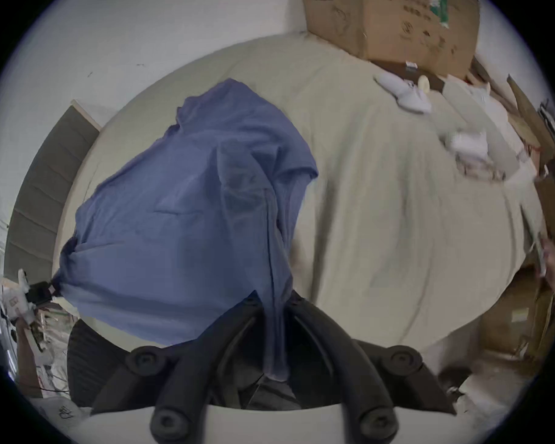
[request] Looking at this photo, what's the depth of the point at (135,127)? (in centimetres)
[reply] Its depth is about 36.7 cm.
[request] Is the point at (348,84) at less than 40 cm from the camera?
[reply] Yes
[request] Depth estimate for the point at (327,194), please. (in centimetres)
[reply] Its depth is about 17.5 cm.
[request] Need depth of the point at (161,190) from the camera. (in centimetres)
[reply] It's about 21.0 cm away.
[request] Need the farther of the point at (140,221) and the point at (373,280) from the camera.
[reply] The point at (140,221), it's more distant.
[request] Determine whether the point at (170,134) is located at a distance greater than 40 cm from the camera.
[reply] No
